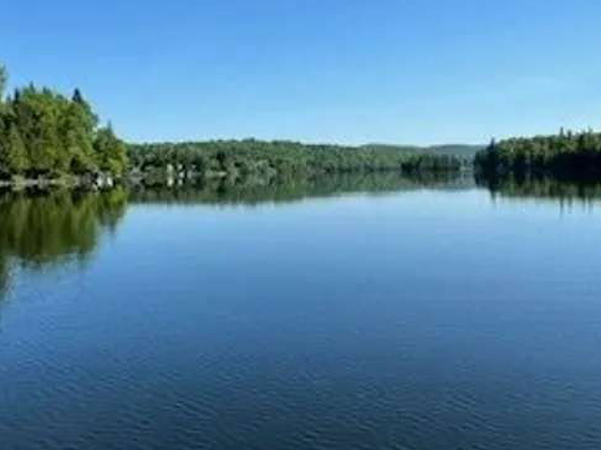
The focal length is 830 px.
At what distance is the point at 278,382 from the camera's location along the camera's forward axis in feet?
83.7

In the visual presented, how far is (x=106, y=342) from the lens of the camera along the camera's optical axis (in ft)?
103

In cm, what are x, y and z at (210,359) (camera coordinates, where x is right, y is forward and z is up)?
(-301, 2841, -458)

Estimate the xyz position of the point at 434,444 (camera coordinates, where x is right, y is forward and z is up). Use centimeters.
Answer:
(321, 1979, -520)

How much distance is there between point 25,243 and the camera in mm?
64308

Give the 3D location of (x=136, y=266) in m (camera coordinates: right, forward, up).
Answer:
(-10.32, 52.66, -2.62)

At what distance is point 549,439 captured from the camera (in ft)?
65.4

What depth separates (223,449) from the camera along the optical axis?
65.1 feet

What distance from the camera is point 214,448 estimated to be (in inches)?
785

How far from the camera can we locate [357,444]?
1987 centimetres

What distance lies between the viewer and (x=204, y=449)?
1986 centimetres

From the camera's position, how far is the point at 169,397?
24.3m
